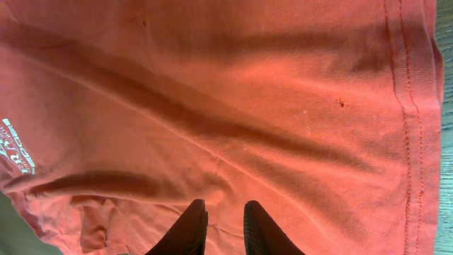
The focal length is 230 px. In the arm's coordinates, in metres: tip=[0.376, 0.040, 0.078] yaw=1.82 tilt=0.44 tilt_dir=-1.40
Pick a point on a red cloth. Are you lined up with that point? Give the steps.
Red cloth: pixel (230, 103)
Spot straight below the gripper: (275, 133)
Gap right in the image: about -0.037 m
Gap up in the image: about 0.019 m
Image right, in the arm's axes = (cos(yaw), sin(yaw)) = (cos(1.82), sin(1.82)) = (-0.247, 0.969)
Image up, in the arm's axes = (-sin(yaw), cos(yaw)) = (-0.969, -0.247)
Move = gap right * image right + gap up * image up = -0.037 * (-0.247, 0.969) + 0.019 * (-0.969, -0.247) = (-0.009, -0.041) m
Goal = tip + move = (0.376, 0.040) + (-0.009, -0.041) = (0.367, -0.001) m
Distance to move = sqrt((-0.009)^2 + (-0.041)^2) = 0.042 m
Lined up (within 0.02 m)? 0.042 >= 0.02, so no
